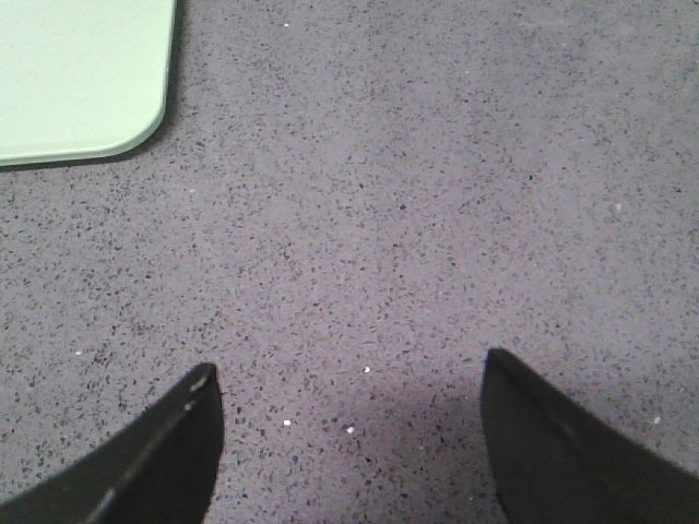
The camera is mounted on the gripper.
how much do i slide the jaws over and up or down so they're lined up on the light-green tray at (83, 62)
A. 17 centimeters to the right / 6 centimeters up
B. 17 centimeters to the left / 6 centimeters up
C. 17 centimeters to the left / 6 centimeters down
D. 17 centimeters to the right / 6 centimeters down
Answer:
B.
In the direction the gripper is pointing, how far off is the light-green tray?
A. 53 centimeters
B. 38 centimeters
C. 27 centimeters
D. 19 centimeters
Answer:
C.
